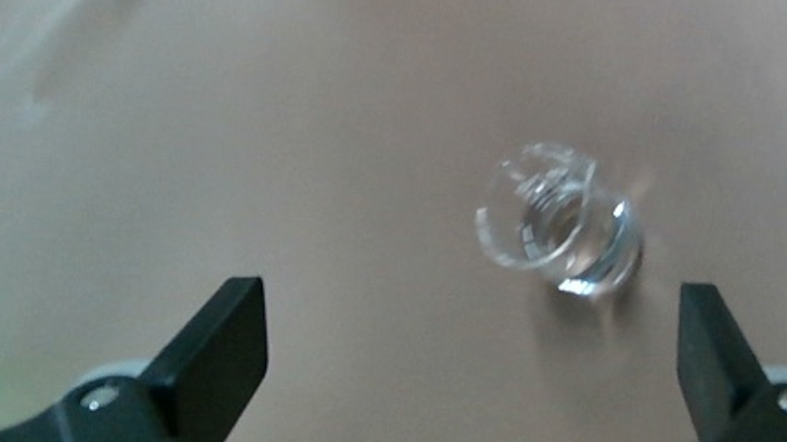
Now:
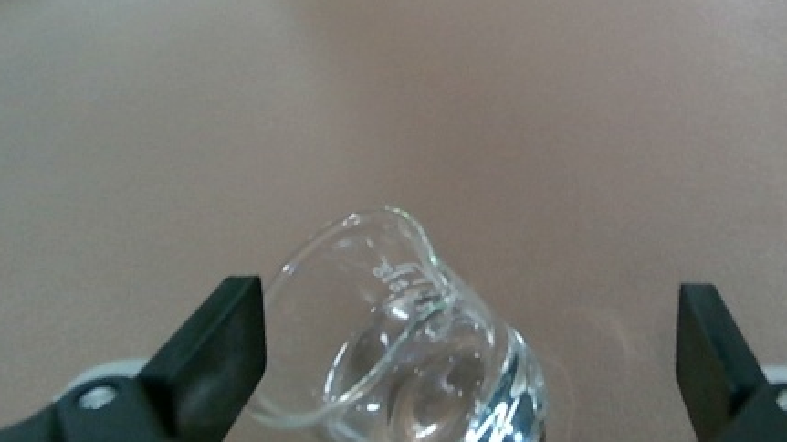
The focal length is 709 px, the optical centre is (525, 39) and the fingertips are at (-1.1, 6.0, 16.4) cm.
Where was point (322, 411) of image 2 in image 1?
[528, 269]
